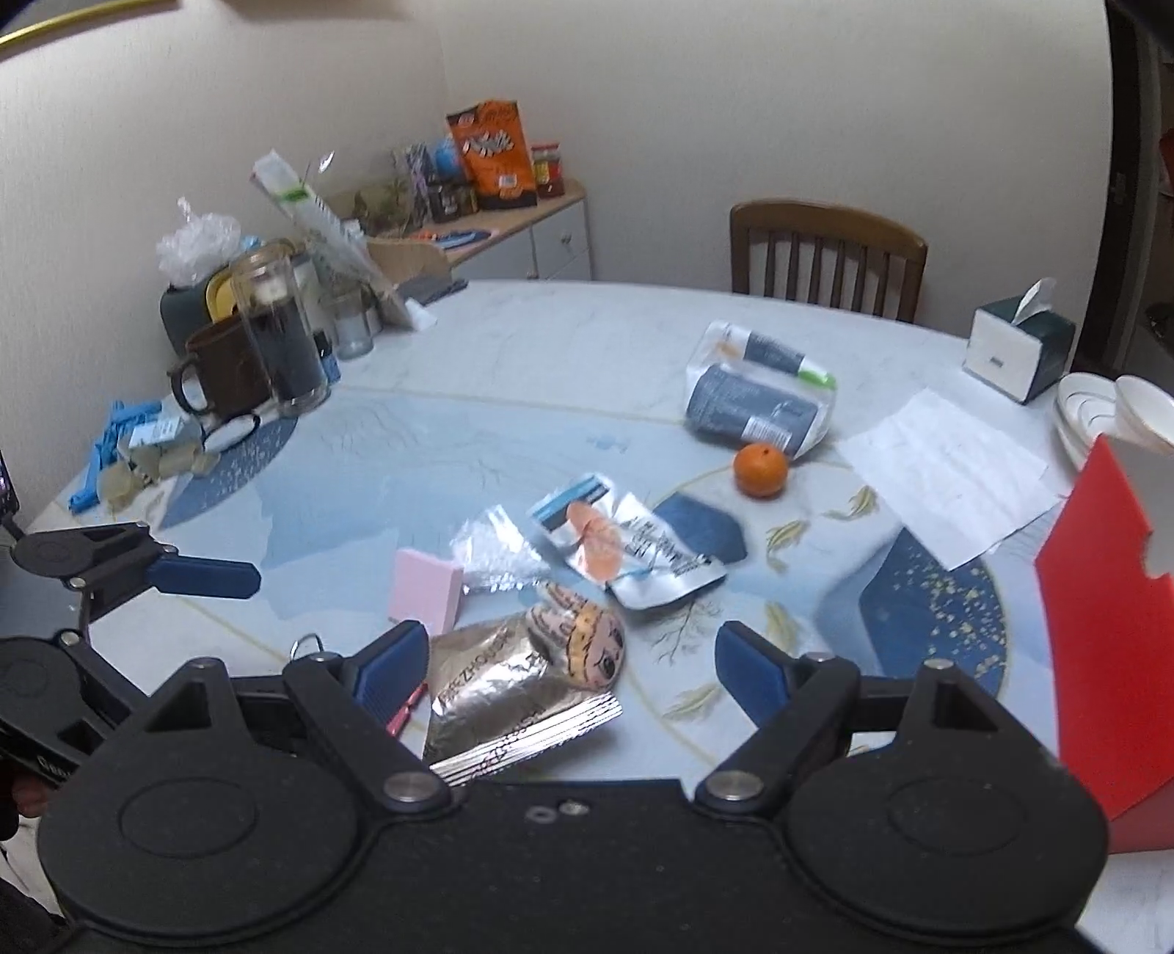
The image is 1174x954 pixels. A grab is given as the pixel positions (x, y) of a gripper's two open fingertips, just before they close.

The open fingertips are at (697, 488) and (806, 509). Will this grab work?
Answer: No

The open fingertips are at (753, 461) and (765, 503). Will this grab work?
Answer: Yes

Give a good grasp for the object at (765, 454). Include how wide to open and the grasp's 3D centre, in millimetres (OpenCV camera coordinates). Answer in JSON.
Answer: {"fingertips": [[704, 484], [810, 473]], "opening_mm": 79, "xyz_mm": [125, -16, 360]}

